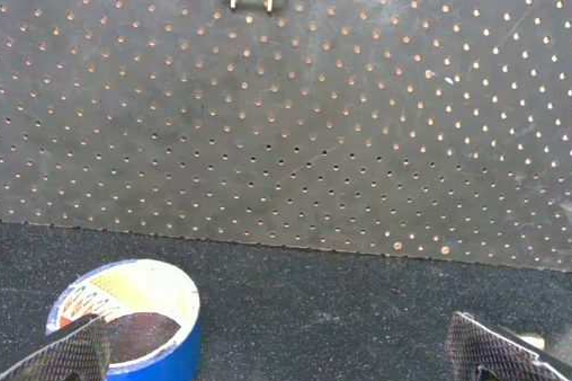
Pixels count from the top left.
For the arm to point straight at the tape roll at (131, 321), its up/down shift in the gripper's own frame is 13.7 centimetres down.
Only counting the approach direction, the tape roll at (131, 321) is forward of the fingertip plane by 13.0 centimetres.
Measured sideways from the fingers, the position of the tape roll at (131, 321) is 11.6 centimetres to the left.
